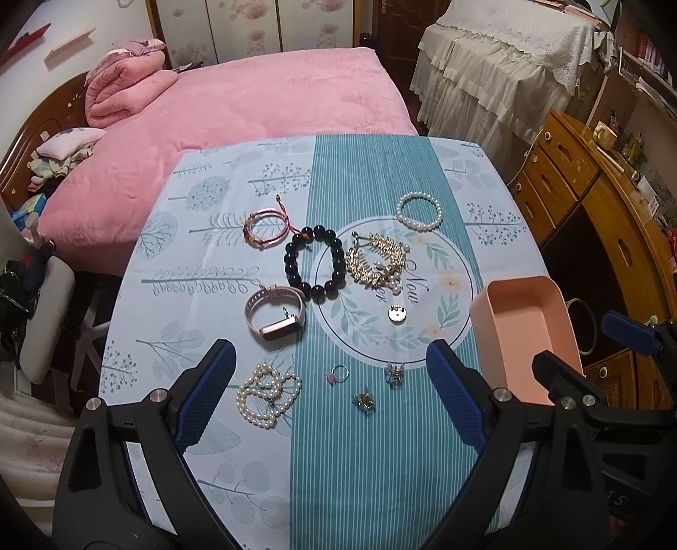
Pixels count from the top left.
distance camera the small charm located at column 364, row 400 around 22.9 centimeters
Is the counter located at column 364, row 487 located more distant from the camera compared to the round pendant located at column 397, row 314? Write 1 for yes and 0 for no. 0
Which is the more faraway one, the pink watch located at column 274, row 315 or the surface at column 447, row 386? the pink watch located at column 274, row 315
How far is the surface at column 232, row 325 from me, looking through this camera? around 27.9 centimeters
Is the surface at column 485, row 249 less than 20 centimeters out from the lens? Write 1 for yes and 0 for no. 0
From this vantage point, how far off is the surface at column 253, row 336? around 27.3 centimeters
What's the distance from my viewpoint to the surface at column 482, row 75? around 87.1 centimeters
I need the actual distance from the round pendant located at column 397, row 314 to the pink watch located at column 274, row 315, not the on-screen one. around 13.8 centimeters
